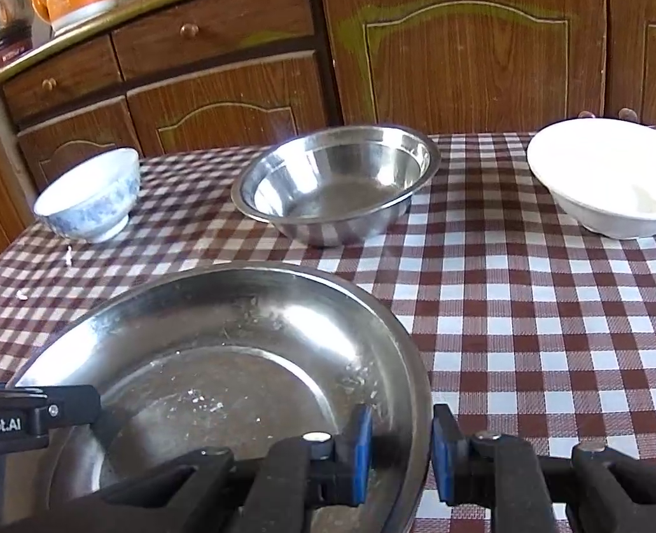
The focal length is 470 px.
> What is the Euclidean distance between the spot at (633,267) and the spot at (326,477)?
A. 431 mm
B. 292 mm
B
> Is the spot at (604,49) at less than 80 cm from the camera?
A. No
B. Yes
B
